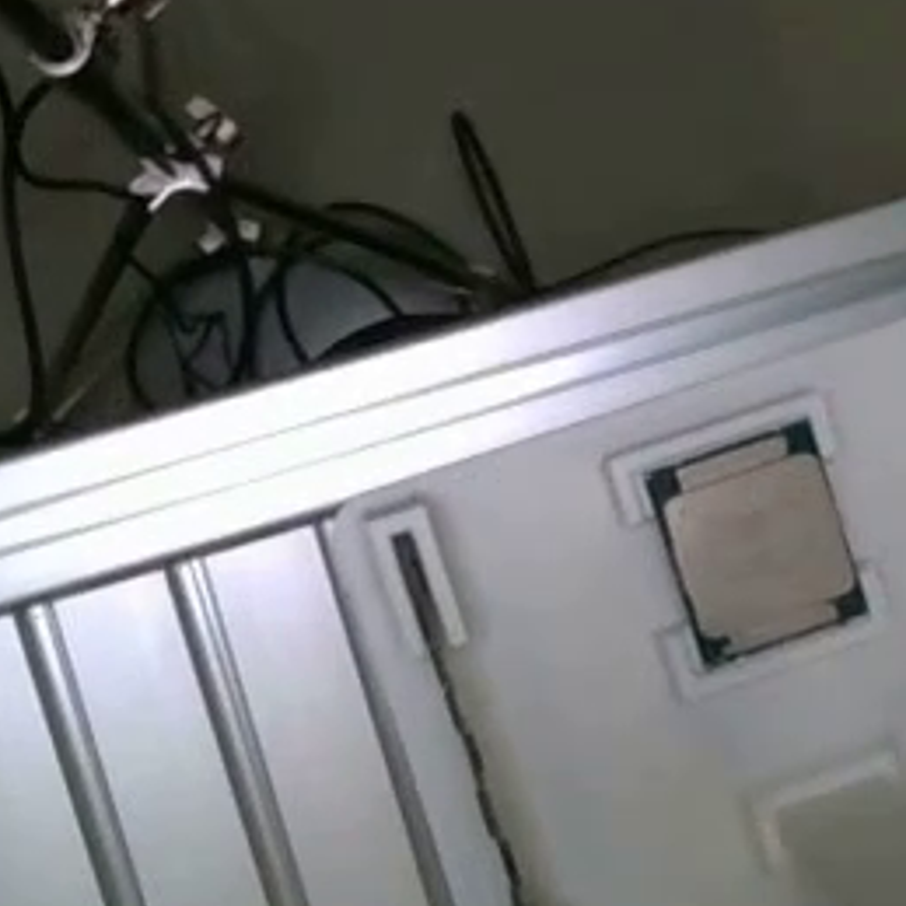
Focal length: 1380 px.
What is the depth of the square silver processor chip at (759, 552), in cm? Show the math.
Actual span ~ 5.0 cm
Edges: (727, 449), (787, 639)
Span in the image = sqrt((787 - 727)**2 + (639 - 449)**2) = 199 px
Depth = focal length * actual span / span in the image = 1380 * 5.0 / 199 = 34.7 cm
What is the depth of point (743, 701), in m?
0.35
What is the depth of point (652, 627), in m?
0.35
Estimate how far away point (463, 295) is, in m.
1.17
